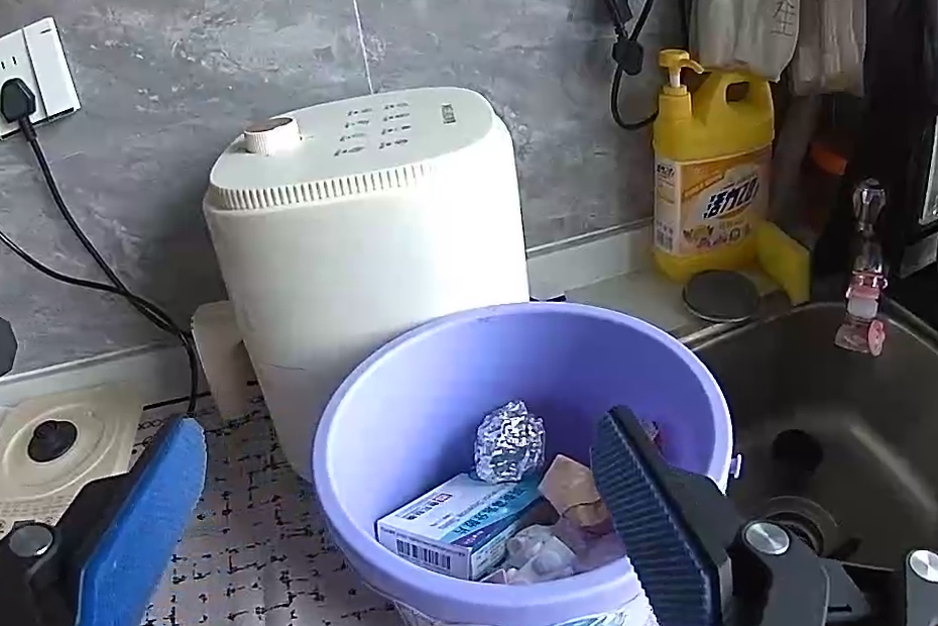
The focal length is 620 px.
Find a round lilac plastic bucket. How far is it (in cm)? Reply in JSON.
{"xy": [520, 616], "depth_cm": 19.3}
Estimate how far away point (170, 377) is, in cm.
60.5
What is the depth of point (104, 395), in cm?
57.6
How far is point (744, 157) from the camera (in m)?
0.56
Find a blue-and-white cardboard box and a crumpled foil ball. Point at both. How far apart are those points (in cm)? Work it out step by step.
Blue-and-white cardboard box: pixel (462, 526), depth ≈ 30.3 cm
Crumpled foil ball: pixel (509, 442), depth ≈ 35.1 cm
Difference across the image ≈ 4.5 cm
Depth difference = 35.1 - 30.3 = 4.8 cm
Distance = √(difference across the image² + depth difference²) = √(4.5² + 4.8²) = 6.6 cm
